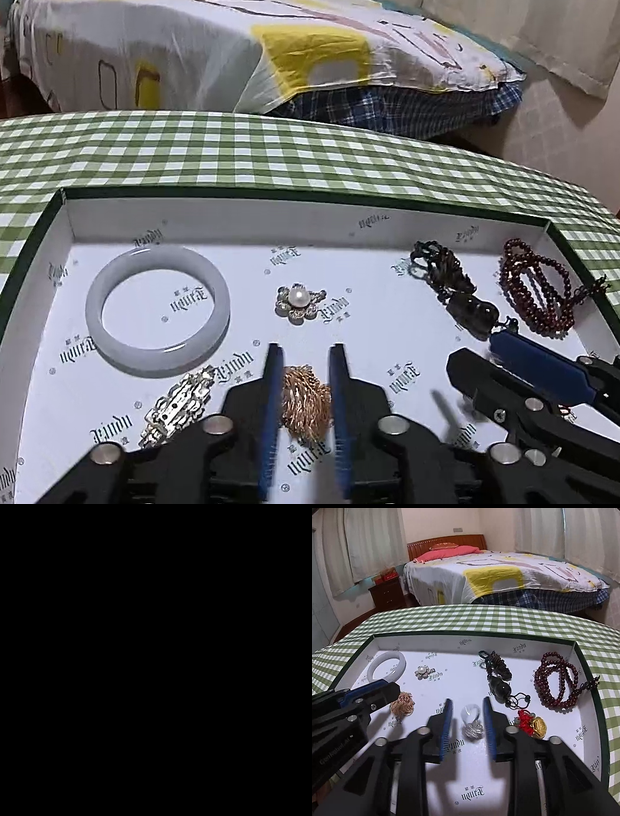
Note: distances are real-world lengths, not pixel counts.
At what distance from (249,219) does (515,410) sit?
0.513 ft

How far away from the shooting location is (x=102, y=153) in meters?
0.280

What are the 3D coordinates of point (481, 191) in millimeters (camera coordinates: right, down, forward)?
(182, -66, 354)

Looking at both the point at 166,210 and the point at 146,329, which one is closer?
the point at 146,329

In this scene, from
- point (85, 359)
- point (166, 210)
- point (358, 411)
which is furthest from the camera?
point (166, 210)

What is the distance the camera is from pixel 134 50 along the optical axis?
1.610 feet

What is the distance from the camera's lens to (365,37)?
1.588 ft

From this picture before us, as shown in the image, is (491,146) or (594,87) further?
(491,146)

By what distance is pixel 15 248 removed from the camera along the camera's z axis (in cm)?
16.7

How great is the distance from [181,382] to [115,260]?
0.232 feet

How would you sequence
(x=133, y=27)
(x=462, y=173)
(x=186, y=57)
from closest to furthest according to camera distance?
(x=462, y=173) → (x=186, y=57) → (x=133, y=27)

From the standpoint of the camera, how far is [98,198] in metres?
0.168

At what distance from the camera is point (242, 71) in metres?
0.376

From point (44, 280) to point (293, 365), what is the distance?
0.419 feet

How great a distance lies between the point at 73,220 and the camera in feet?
0.561

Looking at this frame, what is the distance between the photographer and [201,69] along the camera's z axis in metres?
0.415

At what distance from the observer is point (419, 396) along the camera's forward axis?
0.155m

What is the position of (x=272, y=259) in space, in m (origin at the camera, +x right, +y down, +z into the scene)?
(-0.020, 0.004, 0.199)

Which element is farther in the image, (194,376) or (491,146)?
(491,146)

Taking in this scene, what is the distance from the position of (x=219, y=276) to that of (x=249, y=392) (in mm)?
87

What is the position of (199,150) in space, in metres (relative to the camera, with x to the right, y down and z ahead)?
(-0.099, -0.091, 0.307)

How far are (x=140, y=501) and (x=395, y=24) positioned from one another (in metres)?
1.137

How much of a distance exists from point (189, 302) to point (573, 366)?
178mm
